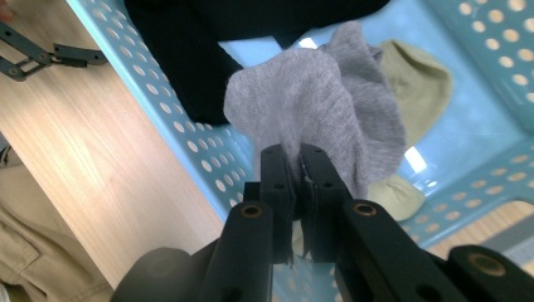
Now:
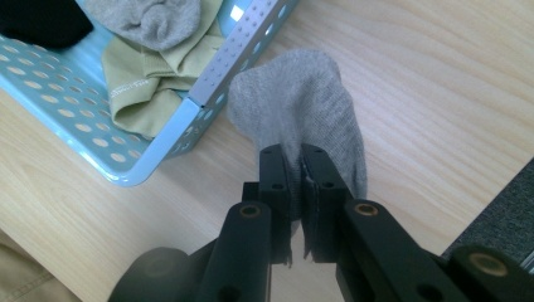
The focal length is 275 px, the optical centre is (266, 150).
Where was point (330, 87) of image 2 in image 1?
moved
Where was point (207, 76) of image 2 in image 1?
hidden
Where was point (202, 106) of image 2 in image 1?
out of view
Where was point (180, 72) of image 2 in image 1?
hidden
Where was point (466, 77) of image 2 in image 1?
out of view
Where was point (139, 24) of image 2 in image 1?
hidden
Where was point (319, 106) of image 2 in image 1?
moved
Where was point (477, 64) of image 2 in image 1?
out of view
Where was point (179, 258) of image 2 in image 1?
on the gripper
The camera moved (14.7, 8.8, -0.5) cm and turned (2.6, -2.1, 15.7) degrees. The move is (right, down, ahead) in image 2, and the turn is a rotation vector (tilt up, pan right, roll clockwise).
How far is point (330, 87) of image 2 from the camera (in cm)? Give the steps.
In image 1: it moved, so can't triangulate
Depth by eye ≈ 12.5 cm
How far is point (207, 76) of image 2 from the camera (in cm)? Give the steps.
In image 1: hidden, so can't triangulate
Depth by eye ≈ 14.0 cm
